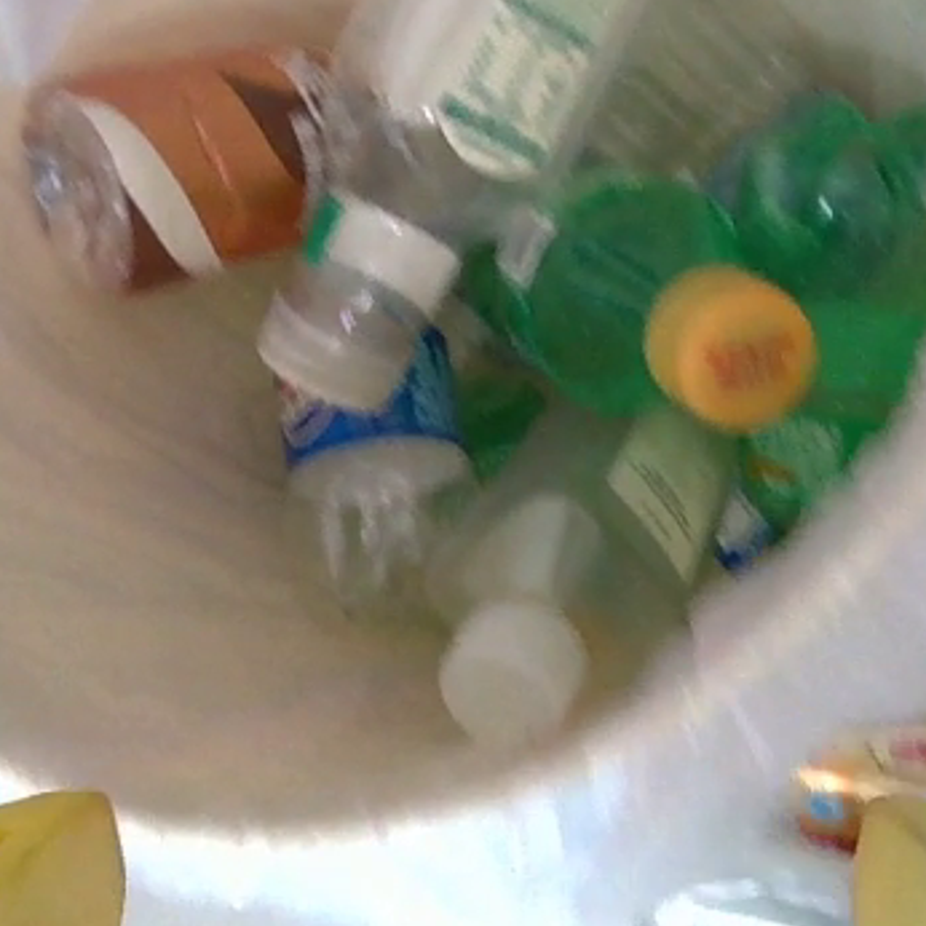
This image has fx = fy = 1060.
<question>If someone wants to set a spoon beside the brown bottle near (172, 169) on the same side as the gripper, which side, left or right, in the camera's view should they use?</question>
<answer>right</answer>
<question>Gripper's leading side when heading for the brown bottle near (172, 169), camera view: left or right?</question>
<answer>left</answer>
